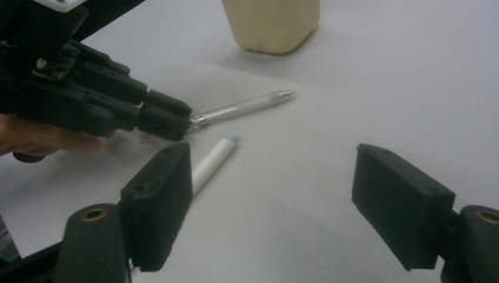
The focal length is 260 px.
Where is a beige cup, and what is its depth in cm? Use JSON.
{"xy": [272, 24], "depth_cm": 24.9}
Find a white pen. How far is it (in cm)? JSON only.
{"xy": [275, 97], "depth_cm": 23.4}
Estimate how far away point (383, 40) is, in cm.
25.5
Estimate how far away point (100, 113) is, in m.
0.176
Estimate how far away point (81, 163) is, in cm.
24.5
